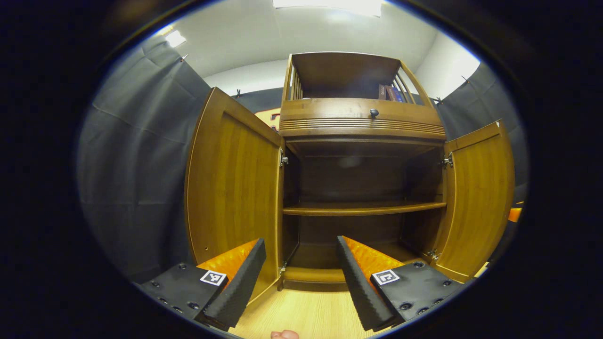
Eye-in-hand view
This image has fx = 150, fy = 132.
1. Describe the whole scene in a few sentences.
A brown wooden cabinet stands with both of its lower doors open, showing a shelf inside. Above the doors are a drawer with a dark knob and an open compartment. Dark curtains hang on both sides, and two gripper fingers with orange parts reach in from the bottom.
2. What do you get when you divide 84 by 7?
Dividing 84 by 7 gives 12.
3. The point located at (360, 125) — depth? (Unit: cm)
31.8 centimeters
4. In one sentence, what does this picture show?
It shows a wide-angle view of a gripper in front of a wooden cabinet with its doors open.
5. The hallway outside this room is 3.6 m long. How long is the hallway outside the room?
3.6 m
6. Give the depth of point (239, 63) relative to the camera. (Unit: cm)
177.5 centimeters
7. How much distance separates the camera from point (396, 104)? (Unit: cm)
29.3 centimeters
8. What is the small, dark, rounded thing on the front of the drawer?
It is the drawer's knob.
